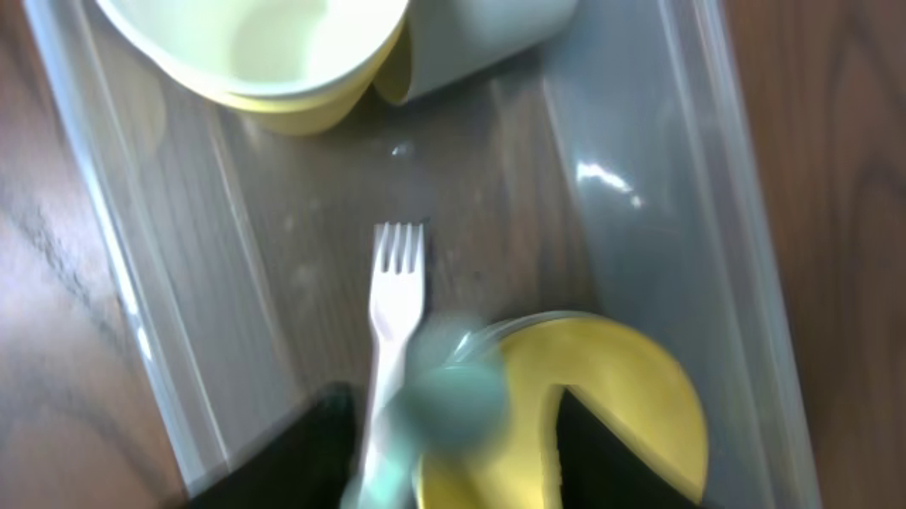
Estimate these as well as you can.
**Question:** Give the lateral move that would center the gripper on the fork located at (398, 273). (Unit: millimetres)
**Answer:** left by 26 mm

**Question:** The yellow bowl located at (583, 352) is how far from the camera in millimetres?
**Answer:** 184 mm

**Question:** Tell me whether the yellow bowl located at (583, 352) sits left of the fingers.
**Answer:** no

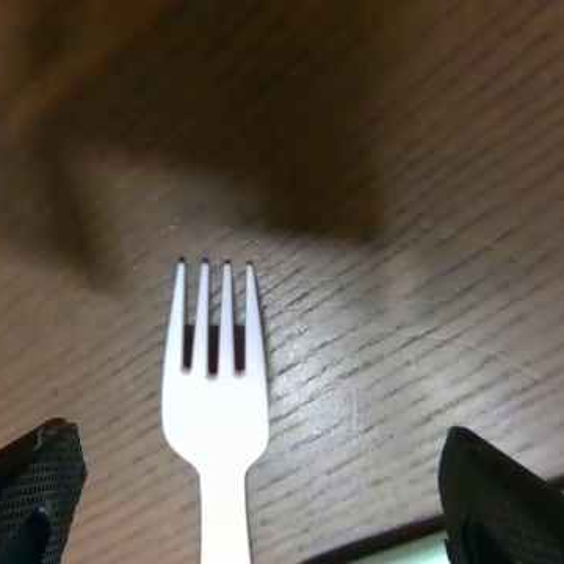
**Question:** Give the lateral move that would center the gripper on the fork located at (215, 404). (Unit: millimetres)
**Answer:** left by 9 mm

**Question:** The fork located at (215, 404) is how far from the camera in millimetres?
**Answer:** 119 mm

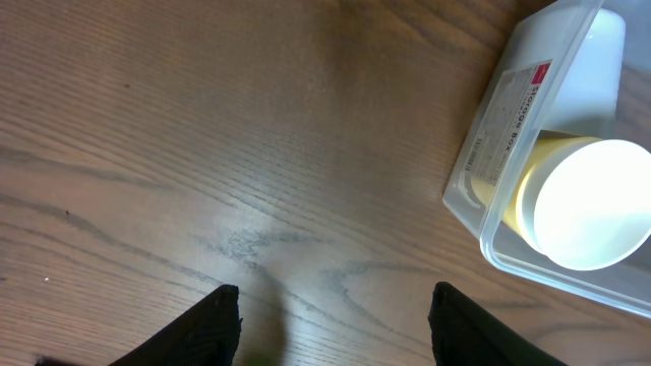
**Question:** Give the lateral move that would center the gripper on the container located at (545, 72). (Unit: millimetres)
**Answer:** right by 127 mm

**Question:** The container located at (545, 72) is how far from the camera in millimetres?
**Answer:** 190 mm

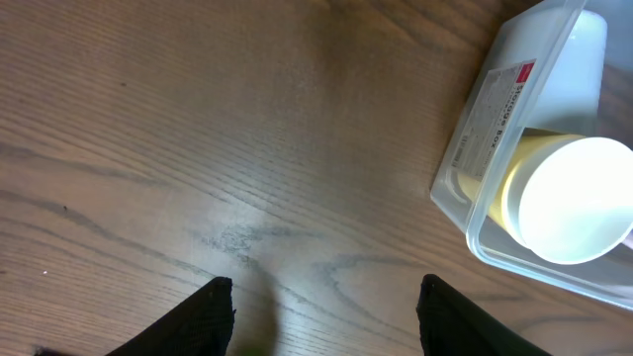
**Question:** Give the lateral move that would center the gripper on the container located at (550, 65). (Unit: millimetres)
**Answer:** right by 129 mm

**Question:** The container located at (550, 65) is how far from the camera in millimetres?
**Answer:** 176 mm

